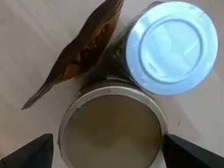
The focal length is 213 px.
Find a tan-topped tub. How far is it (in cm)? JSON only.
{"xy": [113, 139], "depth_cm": 11.1}
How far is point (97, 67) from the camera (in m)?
0.21
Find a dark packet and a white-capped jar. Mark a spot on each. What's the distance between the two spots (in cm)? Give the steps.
Dark packet: at (81, 48), depth ≈ 9.5 cm
White-capped jar: at (173, 46), depth ≈ 10.1 cm
Offset across the image ≈ 4.4 cm
Depth offset = 10.1 - 9.5 = 0.6 cm
Straight-line distance = √(offset across the image² + depth offset²) = √(4.4² + 0.6²) = 4.4 cm
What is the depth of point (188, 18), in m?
0.10
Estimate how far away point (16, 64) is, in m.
0.21
